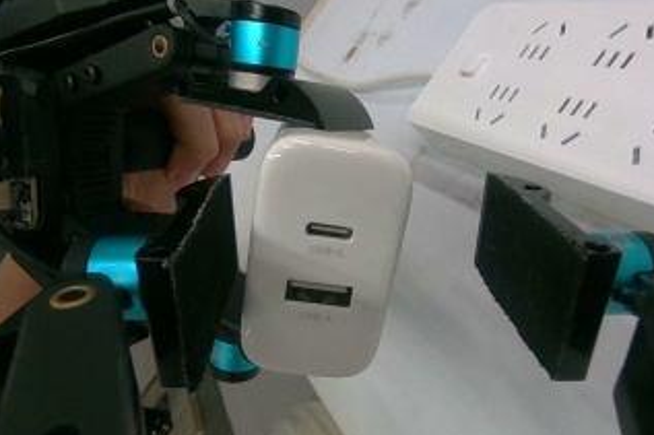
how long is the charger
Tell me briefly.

close to 4.7 cm

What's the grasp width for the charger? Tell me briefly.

Looks like 2.7 cm.

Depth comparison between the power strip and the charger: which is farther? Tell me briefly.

It's the power strip.

